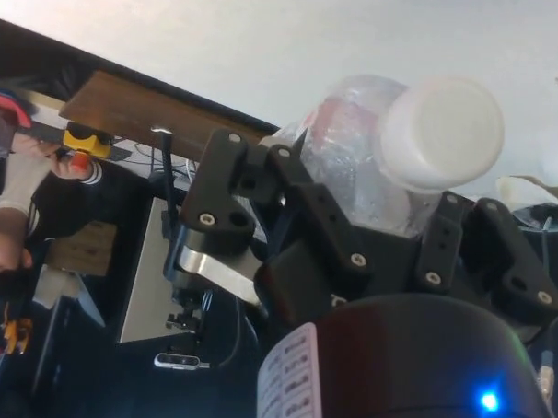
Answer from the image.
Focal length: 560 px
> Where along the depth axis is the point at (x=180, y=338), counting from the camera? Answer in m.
approximately 1.13 m
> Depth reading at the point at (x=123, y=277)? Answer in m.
approximately 3.34 m
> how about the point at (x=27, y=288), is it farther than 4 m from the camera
no
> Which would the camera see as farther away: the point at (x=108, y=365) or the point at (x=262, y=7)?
the point at (x=108, y=365)
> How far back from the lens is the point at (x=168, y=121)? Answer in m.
approximately 1.00 m
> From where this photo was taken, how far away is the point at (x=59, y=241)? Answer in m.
approximately 3.29 m
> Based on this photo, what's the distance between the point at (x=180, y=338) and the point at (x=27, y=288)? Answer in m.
approximately 0.93 m
